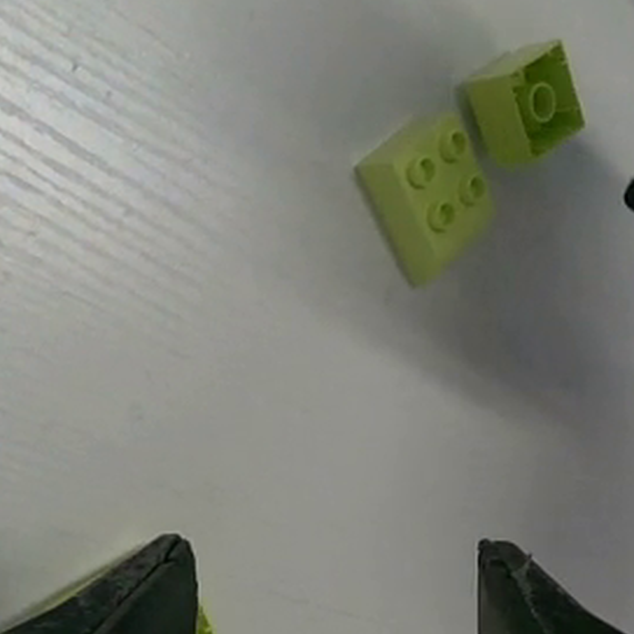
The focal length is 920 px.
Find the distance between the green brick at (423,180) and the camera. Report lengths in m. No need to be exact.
0.29 metres.

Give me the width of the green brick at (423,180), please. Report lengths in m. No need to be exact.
0.04 metres.

